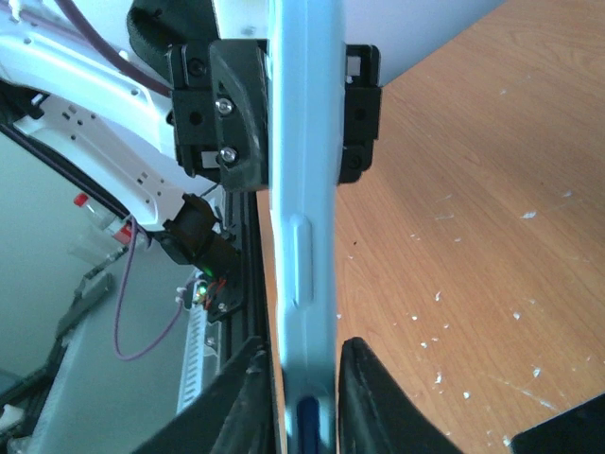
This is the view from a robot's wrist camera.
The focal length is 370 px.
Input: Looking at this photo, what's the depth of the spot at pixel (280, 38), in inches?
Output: 2.4 in
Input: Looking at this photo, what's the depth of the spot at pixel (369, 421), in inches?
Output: 2.4 in
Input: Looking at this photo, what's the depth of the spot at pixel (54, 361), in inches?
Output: 30.7 in
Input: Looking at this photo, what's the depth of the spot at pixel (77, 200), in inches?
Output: 32.5 in
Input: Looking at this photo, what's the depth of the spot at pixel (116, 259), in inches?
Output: 37.2 in
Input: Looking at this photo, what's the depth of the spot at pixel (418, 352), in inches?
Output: 13.6 in
